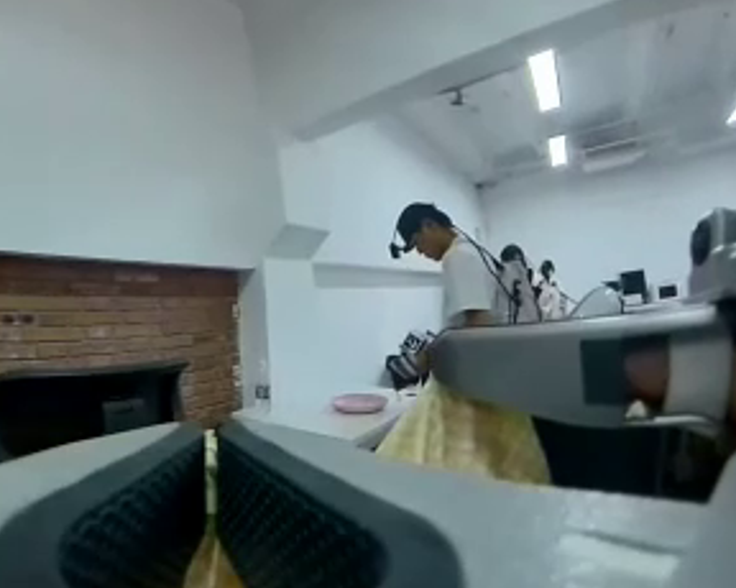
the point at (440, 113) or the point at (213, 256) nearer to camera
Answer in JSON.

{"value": "point at (213, 256)"}

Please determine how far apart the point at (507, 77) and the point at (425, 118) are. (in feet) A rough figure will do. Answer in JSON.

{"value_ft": 3}

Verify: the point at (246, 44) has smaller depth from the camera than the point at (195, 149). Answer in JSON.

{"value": false}

